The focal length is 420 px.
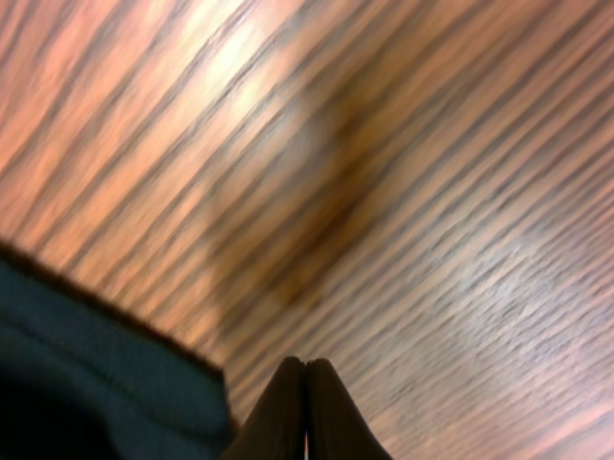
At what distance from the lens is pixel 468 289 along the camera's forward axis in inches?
4.14

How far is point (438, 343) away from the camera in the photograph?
0.368ft

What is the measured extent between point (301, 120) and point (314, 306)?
0.048 metres

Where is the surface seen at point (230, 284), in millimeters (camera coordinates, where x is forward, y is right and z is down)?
(110, -20, 14)

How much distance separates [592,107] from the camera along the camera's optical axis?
87mm

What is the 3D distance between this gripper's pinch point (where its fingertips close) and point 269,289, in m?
0.026

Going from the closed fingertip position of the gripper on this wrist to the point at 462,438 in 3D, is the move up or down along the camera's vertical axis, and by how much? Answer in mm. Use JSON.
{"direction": "down", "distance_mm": 28}

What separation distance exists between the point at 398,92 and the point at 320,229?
3.6cm

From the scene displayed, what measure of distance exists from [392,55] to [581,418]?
11.3 centimetres

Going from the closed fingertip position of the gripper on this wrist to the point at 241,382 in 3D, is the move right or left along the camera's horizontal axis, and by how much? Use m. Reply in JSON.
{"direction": "left", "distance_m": 0.019}

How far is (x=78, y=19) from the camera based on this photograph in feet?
0.290

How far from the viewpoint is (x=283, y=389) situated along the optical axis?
0.075 meters

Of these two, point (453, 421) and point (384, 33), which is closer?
point (384, 33)

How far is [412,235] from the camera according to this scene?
0.331 feet

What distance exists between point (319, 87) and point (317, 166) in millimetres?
18

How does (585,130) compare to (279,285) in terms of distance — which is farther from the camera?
(279,285)

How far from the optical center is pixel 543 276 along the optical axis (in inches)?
4.02

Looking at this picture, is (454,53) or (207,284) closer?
(454,53)

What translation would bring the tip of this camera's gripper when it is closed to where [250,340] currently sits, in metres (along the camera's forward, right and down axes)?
(0.022, -0.015, -0.003)

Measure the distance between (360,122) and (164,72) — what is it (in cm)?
4.5

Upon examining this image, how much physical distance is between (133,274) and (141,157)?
33 millimetres

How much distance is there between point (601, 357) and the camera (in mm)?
110

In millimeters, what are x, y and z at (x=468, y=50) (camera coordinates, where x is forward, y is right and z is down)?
(85, 33, -37)

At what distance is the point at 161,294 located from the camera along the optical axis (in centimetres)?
11.3

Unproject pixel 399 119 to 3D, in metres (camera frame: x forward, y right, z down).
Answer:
(0.091, 0.020, -0.024)
